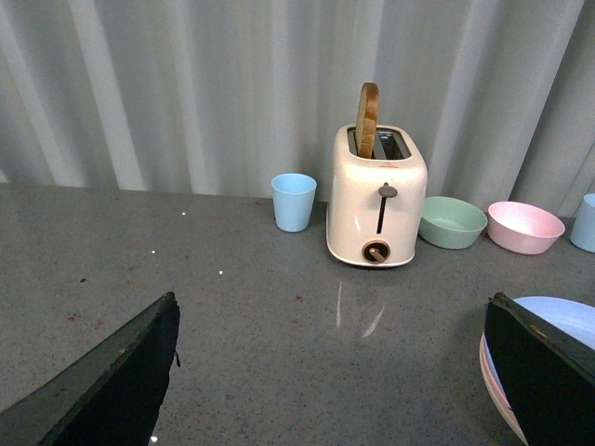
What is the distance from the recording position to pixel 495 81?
2.033ft

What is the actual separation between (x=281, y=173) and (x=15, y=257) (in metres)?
0.458

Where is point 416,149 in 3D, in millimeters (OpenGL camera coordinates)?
(183, 122, -571)

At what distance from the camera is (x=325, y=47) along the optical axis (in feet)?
2.060

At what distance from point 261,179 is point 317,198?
0.122m

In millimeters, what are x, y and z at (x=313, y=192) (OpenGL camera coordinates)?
(28, 60, -632)

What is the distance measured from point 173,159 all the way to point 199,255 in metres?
0.267

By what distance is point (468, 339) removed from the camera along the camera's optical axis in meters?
0.460

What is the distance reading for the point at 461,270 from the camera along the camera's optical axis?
0.580 metres

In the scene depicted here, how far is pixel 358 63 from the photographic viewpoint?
1.985ft

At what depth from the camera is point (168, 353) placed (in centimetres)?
9.2

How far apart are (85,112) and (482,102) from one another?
2.420 feet

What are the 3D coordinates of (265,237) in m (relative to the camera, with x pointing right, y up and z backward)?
(-0.055, -0.016, -0.641)

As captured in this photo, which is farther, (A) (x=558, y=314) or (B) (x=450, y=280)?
(B) (x=450, y=280)

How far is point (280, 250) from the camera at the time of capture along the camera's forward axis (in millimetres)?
608

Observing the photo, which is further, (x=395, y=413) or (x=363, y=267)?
(x=363, y=267)

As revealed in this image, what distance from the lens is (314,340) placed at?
44.9cm

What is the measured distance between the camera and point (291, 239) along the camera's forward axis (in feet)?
2.088

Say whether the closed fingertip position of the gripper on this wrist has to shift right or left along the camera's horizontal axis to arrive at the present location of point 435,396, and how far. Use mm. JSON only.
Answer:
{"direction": "right", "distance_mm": 137}

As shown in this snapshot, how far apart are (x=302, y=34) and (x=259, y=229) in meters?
0.332

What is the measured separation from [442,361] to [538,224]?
40.5 centimetres

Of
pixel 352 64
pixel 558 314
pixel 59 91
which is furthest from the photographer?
pixel 59 91

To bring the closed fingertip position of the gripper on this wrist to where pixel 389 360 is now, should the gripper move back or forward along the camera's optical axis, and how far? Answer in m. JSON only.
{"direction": "forward", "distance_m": 0.325}

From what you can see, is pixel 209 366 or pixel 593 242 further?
pixel 593 242

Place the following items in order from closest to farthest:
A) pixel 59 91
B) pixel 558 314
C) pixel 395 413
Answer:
pixel 395 413
pixel 558 314
pixel 59 91

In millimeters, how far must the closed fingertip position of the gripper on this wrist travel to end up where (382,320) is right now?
407

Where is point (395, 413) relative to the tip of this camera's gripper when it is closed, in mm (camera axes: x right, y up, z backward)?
(90, -165, -270)
